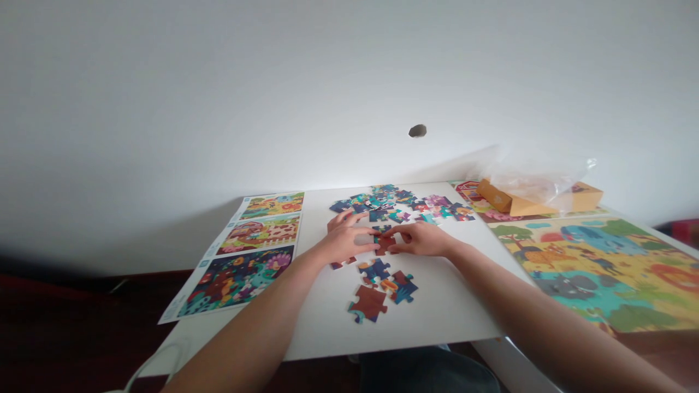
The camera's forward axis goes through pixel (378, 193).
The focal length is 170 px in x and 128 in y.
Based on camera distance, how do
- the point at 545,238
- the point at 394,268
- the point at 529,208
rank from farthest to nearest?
the point at 529,208 > the point at 545,238 > the point at 394,268

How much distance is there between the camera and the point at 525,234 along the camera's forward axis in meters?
0.358

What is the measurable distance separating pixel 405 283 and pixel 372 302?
0.207ft

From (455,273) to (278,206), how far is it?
464 mm

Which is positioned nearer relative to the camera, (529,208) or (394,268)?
(394,268)

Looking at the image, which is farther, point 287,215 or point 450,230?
point 287,215

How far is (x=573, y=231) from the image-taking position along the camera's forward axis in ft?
1.180

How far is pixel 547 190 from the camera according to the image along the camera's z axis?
1.218 feet

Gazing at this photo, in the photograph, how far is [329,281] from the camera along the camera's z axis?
0.941 feet

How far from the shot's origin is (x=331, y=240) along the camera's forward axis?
11.85 inches

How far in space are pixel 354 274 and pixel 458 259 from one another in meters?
0.178

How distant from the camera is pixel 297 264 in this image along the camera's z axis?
26.4cm

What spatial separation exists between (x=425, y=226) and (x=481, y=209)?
0.214 m

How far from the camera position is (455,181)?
555 mm

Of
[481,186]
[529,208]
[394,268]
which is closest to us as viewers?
[394,268]

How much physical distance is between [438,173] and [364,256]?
1.428 ft

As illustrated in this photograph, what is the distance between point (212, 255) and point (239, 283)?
0.112 metres

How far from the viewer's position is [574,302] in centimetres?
24.6

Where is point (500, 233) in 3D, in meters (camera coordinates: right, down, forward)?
(0.261, 0.112, 0.363)

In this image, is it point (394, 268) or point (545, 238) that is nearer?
point (394, 268)

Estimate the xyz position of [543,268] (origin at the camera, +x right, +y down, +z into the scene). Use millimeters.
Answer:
(285, 171, 292)

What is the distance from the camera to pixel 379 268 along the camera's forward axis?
1.003 feet

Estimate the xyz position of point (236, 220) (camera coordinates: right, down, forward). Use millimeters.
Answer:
(-357, 89, 425)
